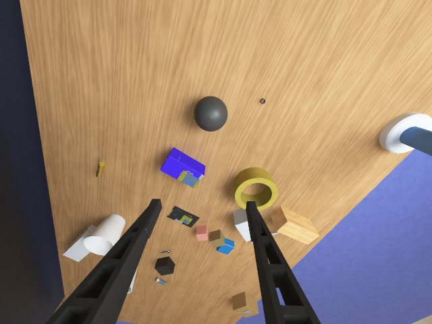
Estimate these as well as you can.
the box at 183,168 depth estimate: 38.2cm
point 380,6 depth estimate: 28.0cm
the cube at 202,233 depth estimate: 51.2cm
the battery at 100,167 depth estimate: 41.9cm
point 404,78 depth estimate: 33.1cm
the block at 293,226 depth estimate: 45.2cm
